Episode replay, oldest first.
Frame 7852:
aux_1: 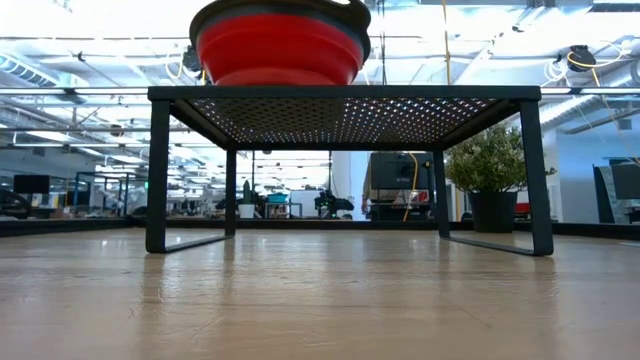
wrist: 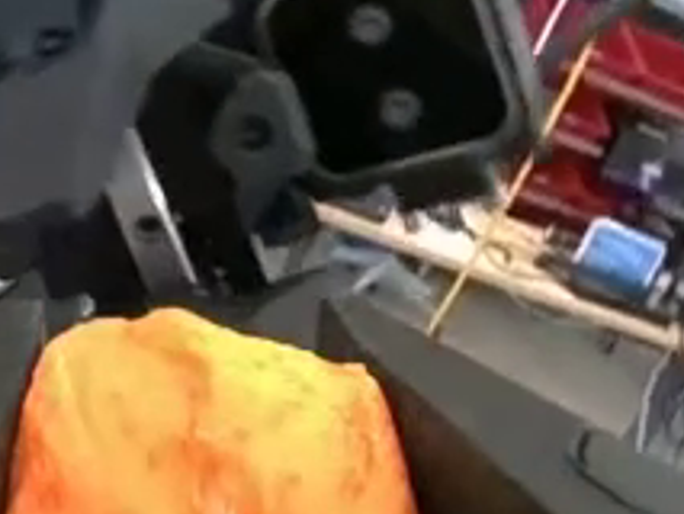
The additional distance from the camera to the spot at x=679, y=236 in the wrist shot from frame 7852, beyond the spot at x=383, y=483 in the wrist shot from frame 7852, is 123.0in.
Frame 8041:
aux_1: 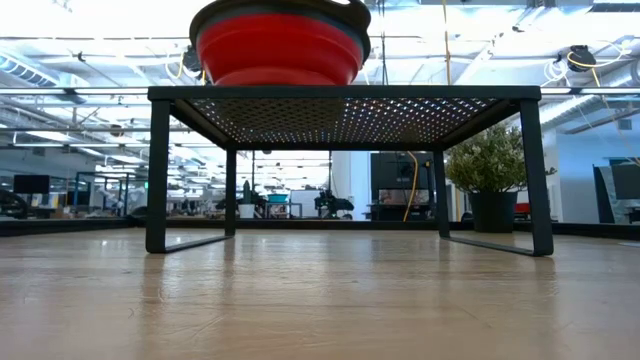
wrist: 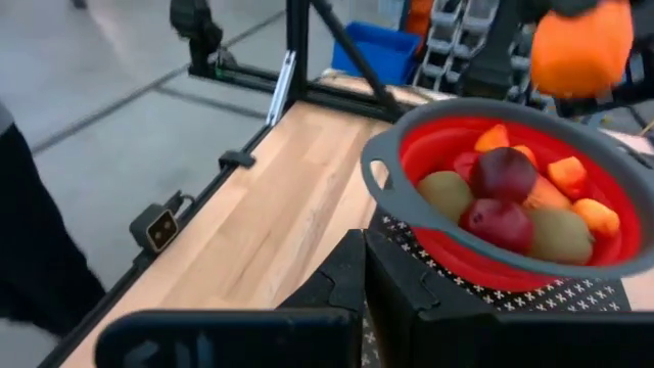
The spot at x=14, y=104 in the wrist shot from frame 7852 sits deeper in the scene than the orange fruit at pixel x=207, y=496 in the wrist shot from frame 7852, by 3.1in.
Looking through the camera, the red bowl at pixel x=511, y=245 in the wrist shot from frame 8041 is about 8.2in away.
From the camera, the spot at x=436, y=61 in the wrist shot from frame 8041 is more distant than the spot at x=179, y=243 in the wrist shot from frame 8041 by 65.3in.
